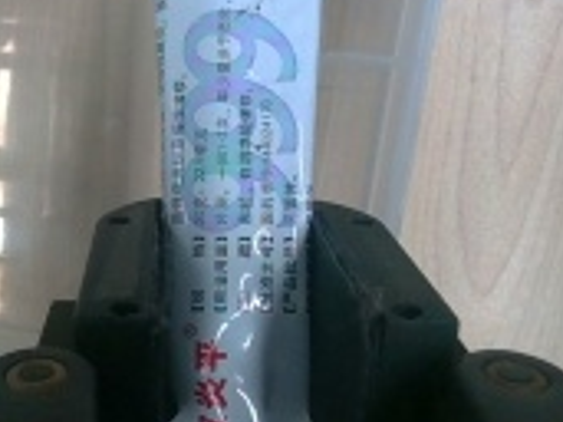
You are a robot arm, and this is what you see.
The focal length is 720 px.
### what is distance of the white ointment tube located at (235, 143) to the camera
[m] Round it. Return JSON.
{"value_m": 0.09}

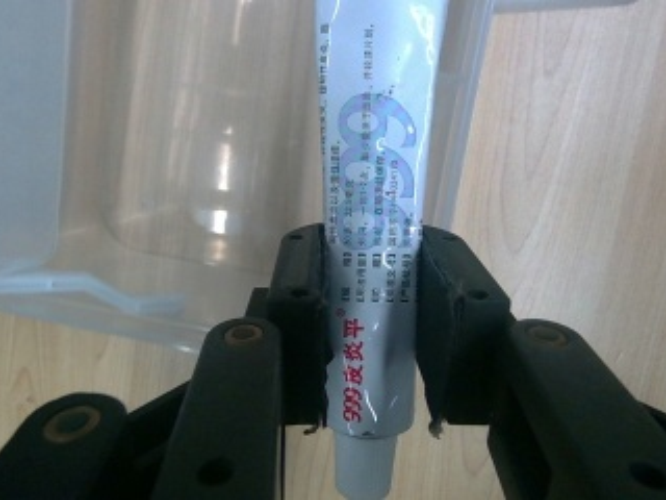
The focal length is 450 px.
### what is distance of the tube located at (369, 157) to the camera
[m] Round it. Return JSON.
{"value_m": 0.08}

